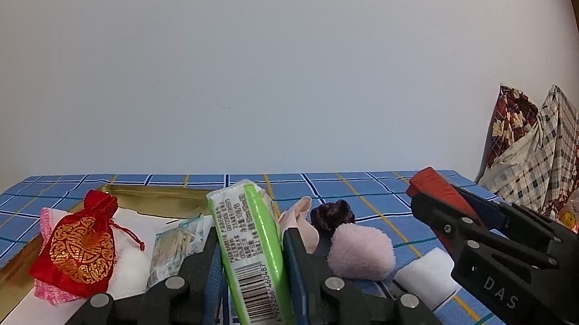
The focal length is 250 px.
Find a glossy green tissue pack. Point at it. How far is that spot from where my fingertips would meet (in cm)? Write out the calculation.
Where the fingertips would meet: pixel (251, 235), depth ≈ 13.1 cm
Glossy green tissue pack: pixel (249, 256), depth ≈ 9.9 cm
Forward = object depth − fingertip depth = 9.9 − 13.1 = -3.2 cm
Right of the fingertips ≈ -0.1 cm
Down from the fingertips ≈ 0.0 cm
Total distance = √(forward² + right² + down²) = √((-3.2)² + (-0.1)² + 0.0²) = 3.2 cm
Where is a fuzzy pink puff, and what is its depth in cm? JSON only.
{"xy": [361, 252], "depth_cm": 22.3}
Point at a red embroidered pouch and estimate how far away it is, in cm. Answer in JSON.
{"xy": [78, 248], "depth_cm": 16.9}
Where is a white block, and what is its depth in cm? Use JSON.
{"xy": [425, 273], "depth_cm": 21.2}
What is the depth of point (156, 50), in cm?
41.4
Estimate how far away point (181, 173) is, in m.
0.504
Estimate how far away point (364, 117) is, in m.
0.501
